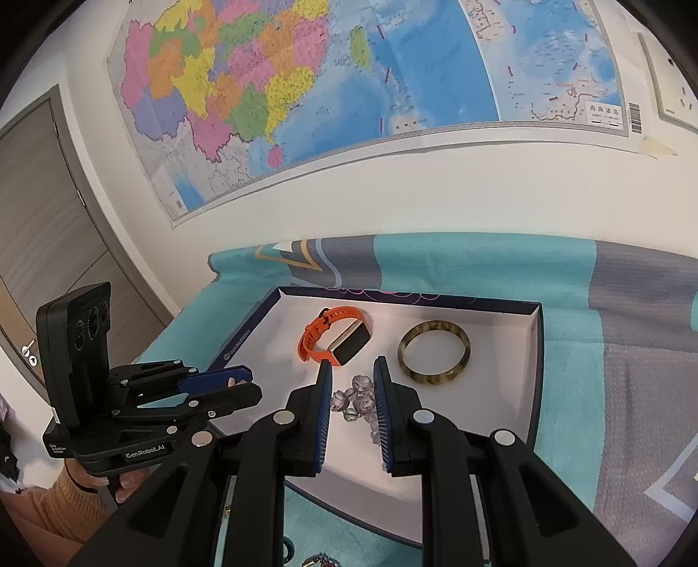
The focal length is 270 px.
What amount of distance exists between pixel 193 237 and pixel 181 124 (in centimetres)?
32.1

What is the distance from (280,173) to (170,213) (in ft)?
1.536

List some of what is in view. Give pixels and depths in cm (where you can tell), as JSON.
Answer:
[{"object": "mottled bangle", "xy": [433, 353]}, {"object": "orange watch band", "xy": [333, 336]}, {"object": "clear bead bracelet", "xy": [356, 399]}, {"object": "shallow white-lined box", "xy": [493, 414], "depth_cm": 15.7}, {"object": "ring", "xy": [286, 549]}]

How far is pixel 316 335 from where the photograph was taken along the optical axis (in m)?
0.272

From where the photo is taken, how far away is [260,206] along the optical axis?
39.5 centimetres

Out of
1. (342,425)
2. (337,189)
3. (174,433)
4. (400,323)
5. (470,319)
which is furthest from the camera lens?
(337,189)

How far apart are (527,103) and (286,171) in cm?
29.8

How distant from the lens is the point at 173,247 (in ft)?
2.361

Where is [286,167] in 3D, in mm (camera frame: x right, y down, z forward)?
(-86, -177, 317)

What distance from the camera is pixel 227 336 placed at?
35.3 cm

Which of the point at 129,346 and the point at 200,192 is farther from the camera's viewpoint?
the point at 129,346

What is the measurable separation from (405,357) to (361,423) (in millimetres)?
67

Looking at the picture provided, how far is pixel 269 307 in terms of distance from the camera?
1.074ft

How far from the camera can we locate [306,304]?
1.054 feet

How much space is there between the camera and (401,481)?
14.6cm

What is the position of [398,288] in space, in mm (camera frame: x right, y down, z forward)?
(58, -16, 331)

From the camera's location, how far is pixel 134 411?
117 mm

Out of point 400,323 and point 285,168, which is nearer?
point 400,323
